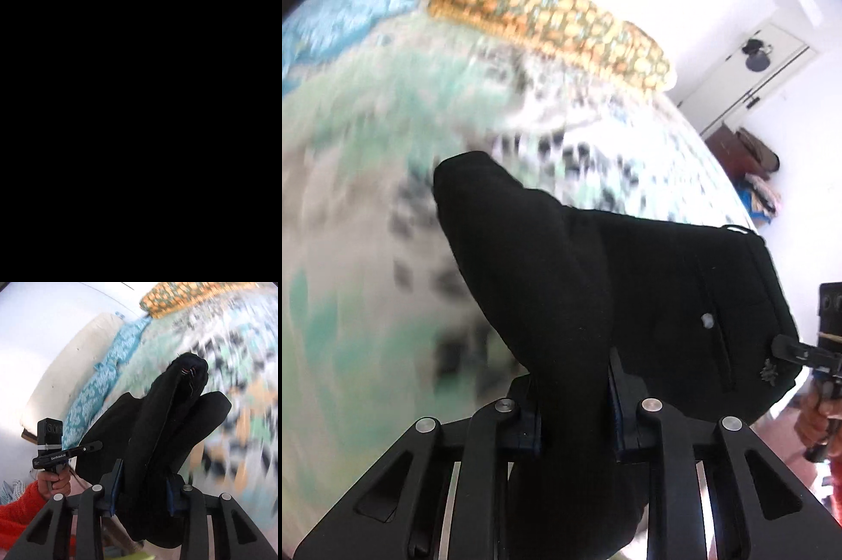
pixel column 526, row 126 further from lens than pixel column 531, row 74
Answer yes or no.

no

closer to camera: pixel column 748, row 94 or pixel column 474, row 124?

The nearer one is pixel column 474, row 124.

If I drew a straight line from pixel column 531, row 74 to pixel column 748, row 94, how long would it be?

approx 267.6 centimeters

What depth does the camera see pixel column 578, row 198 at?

About 38.1 centimeters.

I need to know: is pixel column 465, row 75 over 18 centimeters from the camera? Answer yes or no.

yes

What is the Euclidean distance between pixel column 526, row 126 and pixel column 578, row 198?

I get 17.4 centimeters.

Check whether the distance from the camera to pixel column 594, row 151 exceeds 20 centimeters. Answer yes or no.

yes

